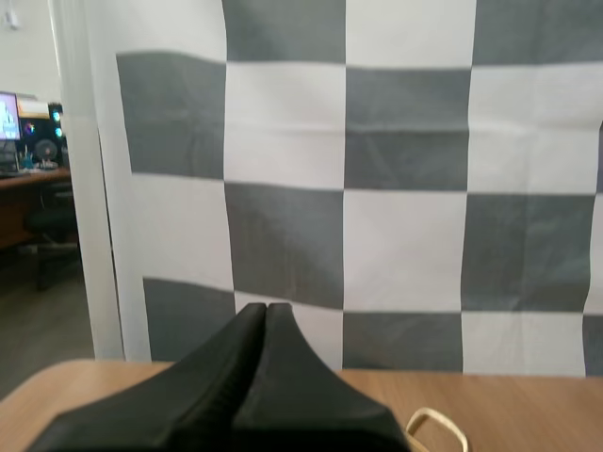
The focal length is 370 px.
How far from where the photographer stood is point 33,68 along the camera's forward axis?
376.1cm

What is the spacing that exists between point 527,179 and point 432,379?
0.921ft

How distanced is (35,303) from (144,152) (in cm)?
235.0

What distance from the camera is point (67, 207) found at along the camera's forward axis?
2.53 metres

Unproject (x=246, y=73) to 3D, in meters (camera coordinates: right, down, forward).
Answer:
(-0.079, -0.194, 0.467)

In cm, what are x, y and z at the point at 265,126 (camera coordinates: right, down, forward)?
(-5.5, -12.7, 47.1)

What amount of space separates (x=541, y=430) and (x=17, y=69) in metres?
5.06

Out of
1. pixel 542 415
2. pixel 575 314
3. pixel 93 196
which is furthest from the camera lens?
pixel 93 196

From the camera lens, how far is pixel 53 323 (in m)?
2.01

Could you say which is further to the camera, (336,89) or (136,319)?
(136,319)

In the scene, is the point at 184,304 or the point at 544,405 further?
the point at 184,304

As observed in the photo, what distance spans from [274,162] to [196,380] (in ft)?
1.38

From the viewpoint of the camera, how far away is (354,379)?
0.46m

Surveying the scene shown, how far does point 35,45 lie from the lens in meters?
3.72

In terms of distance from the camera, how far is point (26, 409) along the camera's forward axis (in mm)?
401

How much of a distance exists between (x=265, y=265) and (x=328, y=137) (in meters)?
0.19

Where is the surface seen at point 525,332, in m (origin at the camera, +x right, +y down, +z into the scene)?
(0.282, 0.140, 0.472)

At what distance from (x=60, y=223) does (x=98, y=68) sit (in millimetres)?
2390

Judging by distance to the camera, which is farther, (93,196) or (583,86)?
(93,196)

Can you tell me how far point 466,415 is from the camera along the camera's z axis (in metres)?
0.40

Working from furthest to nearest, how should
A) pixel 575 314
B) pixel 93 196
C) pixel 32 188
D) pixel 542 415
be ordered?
1. pixel 32 188
2. pixel 93 196
3. pixel 575 314
4. pixel 542 415

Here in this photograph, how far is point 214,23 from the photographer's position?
1.519 feet

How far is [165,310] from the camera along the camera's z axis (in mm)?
543
